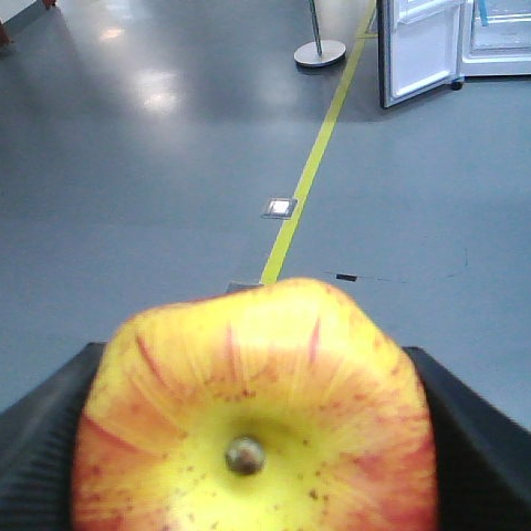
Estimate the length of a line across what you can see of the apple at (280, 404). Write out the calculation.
Physical size ≈ 6.0 cm
Opposite edges: (85, 404), (426, 404)
Size in pixels = 426 − 85 = 341 px
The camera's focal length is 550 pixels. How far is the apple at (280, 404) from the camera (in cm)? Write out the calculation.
Depth = focal length × physical size / size in pixels = 550 × 6.0 / 341 = 9.7 cm
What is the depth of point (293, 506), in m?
0.090
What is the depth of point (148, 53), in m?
3.402
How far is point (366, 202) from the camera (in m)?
1.950
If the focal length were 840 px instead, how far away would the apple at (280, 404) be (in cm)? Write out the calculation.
Depth = focal length × physical size / size in pixels = 840 × 6.0 / 341 = 14.8 cm
